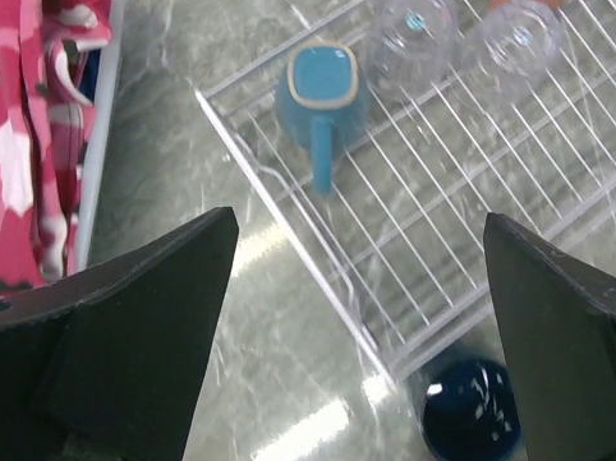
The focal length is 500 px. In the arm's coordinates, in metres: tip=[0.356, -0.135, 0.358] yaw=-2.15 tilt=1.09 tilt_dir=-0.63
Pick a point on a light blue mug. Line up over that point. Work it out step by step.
Light blue mug: pixel (322, 92)
Where the gripper would land: (338, 254)
Error right in the picture: about -0.017 m
Error up in the picture: about 0.108 m
Picture right, in the arm's axes = (cos(yaw), sin(yaw)) = (cos(-2.15), sin(-2.15)) = (-0.547, -0.837)
Picture up, in the arm's axes = (-sin(yaw), cos(yaw)) = (0.837, -0.547)
Move = error right * picture right + error up * picture up = -0.017 * (-0.547, -0.837) + 0.108 * (0.837, -0.547) = (0.100, -0.045) m
Goal = tip + move = (0.356, -0.135) + (0.100, -0.045) = (0.456, -0.180) m
Distance to move = sqrt(0.100^2 + (-0.045)^2) = 0.110 m
Lined up to begin with (within 0.02 m)? 0.110 >= 0.02, so no
